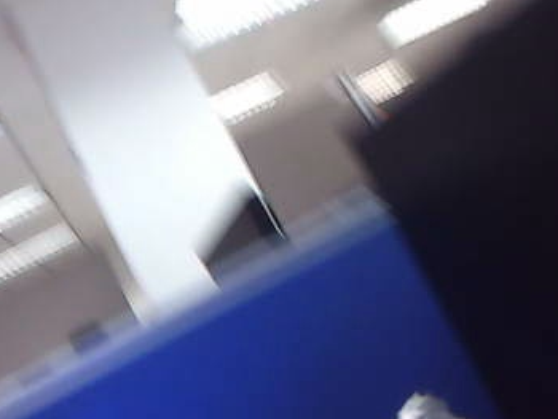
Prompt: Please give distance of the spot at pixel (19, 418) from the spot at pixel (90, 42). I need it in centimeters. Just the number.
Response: 278.6

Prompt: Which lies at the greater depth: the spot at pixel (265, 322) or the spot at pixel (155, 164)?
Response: spot at pixel (155, 164)

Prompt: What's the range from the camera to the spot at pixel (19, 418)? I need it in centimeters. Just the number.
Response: 62.6

